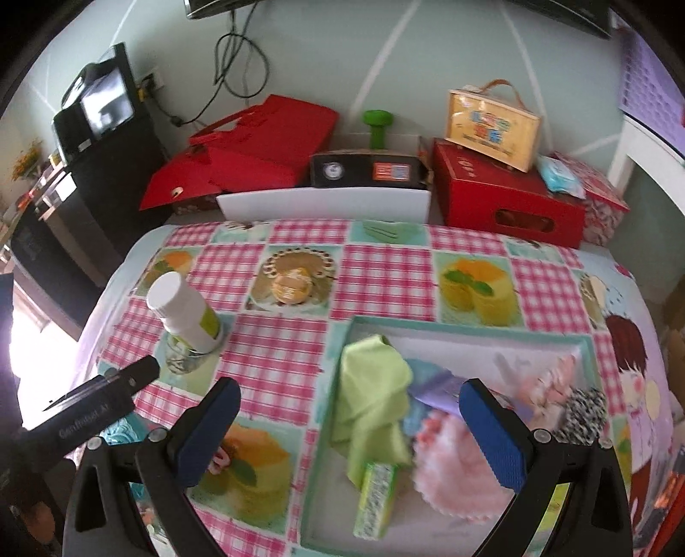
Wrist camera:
> How far into the scene is the spot at (440, 271), counting from the camera? Give it in meters.
0.329
> Where along the depth axis is the spot at (164, 353), counting from the camera? Give it in meters.
0.291
> Which of the spot at (385, 505) and the spot at (442, 394) is the camera farther from?
spot at (442, 394)
